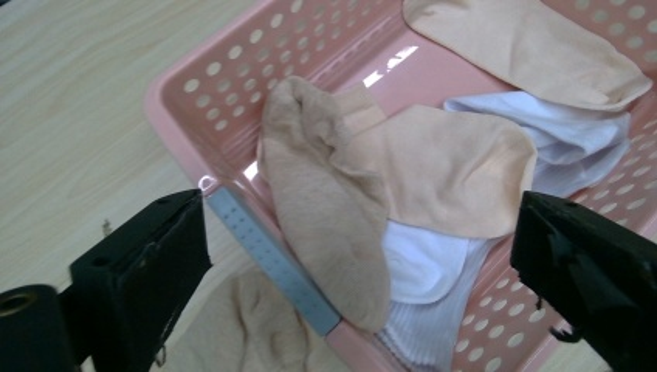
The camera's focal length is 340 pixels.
Depth check: which is nearer the camera, the white sock at (419, 272) or pixel (175, 270)? pixel (175, 270)
Which has more distance from the camera: pixel (115, 42) or pixel (245, 68)? pixel (115, 42)
At what distance from the camera does pixel (361, 81) appear? (Unit: inches) ~9.9 inches
